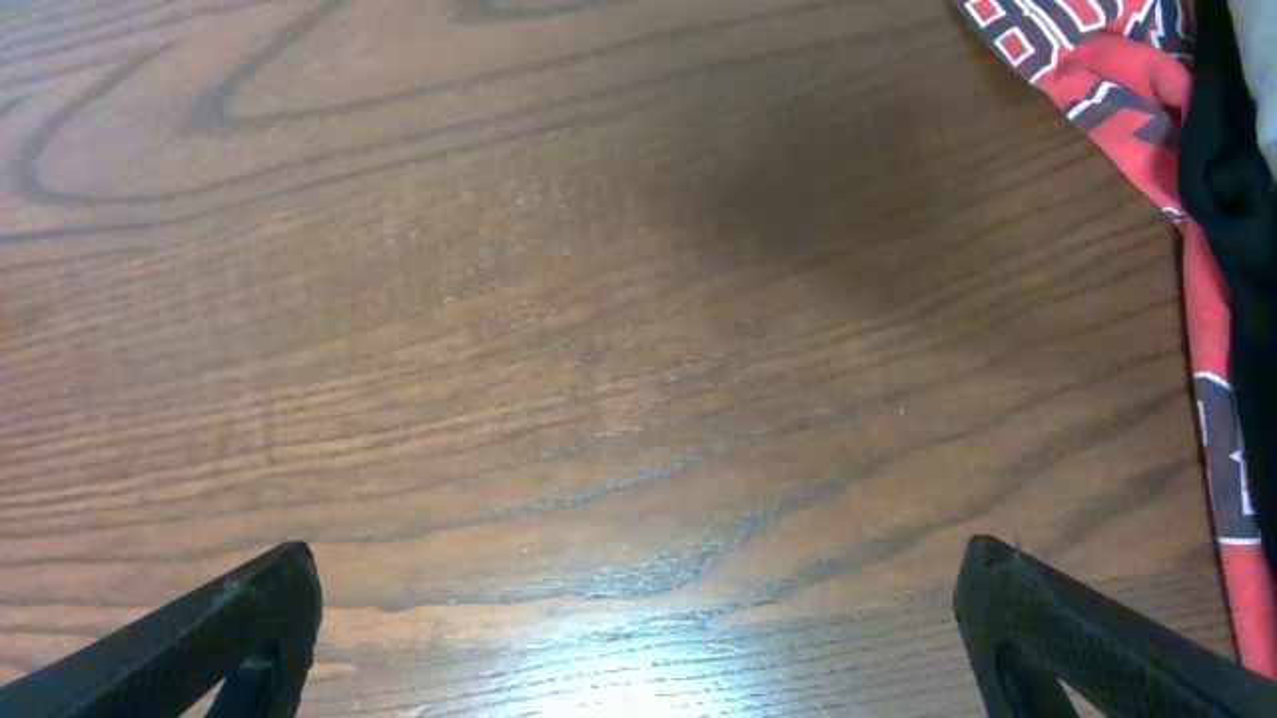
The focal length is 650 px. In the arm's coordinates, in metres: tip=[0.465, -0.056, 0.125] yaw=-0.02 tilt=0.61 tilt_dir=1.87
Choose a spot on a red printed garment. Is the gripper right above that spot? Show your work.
Red printed garment: at (1098, 50)
Spot straight below the gripper: (717, 514)
Offset right in the picture ~ 0.120 m
Offset up in the picture ~ 0.143 m
Picture right, in the arm's axes = (cos(yaw), sin(yaw)) = (cos(-0.02), sin(-0.02)) = (1.000, -0.020)
Picture up, in the arm's axes = (-sin(yaw), cos(yaw)) = (0.020, 1.000)
Move = offset right * picture right + offset up * picture up = 0.120 * (1.000, -0.020) + 0.143 * (0.020, 1.000) = (0.123, 0.141) m
Target = tip + move = (0.465, -0.056) + (0.123, 0.141) = (0.588, 0.085) m
Length of the move = sqrt(0.123**2 + 0.141**2) = 0.187 m
Lined up (within 0.02 m)? 0.187 >= 0.02, so no
